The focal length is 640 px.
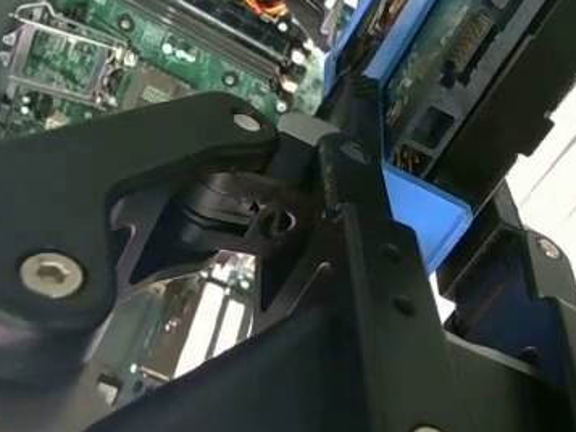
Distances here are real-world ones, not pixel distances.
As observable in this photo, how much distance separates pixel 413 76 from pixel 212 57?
12.54 inches

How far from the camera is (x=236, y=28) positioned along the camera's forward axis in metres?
0.408

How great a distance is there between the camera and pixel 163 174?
0.303ft

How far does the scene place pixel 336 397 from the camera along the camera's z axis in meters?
0.073

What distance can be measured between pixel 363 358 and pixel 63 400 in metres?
0.031

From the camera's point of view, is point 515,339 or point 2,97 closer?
point 515,339

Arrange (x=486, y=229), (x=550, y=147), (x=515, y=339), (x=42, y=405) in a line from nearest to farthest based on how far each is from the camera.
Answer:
(x=42, y=405) → (x=515, y=339) → (x=486, y=229) → (x=550, y=147)

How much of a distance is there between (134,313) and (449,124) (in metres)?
0.387

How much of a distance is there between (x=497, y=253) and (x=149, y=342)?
0.366m

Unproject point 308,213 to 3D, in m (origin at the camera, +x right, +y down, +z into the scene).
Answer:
(0.004, 0.000, 0.110)

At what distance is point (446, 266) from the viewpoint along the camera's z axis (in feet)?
0.449

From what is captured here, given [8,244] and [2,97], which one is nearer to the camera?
[8,244]

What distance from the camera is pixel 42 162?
3.24 inches

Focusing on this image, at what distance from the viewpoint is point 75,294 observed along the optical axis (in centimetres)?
6.8

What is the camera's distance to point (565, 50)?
10.6 centimetres

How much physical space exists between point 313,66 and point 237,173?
0.327m

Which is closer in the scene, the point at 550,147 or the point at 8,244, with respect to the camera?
the point at 8,244

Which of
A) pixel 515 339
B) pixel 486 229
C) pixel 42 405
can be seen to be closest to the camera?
pixel 42 405

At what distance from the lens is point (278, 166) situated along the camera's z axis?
0.117 metres

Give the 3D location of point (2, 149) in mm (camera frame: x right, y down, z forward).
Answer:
(-34, -8, 81)

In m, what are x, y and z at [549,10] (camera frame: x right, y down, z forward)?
(0.045, -0.036, 0.104)

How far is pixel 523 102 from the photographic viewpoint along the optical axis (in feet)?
0.370

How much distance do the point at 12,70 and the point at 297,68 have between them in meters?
0.184
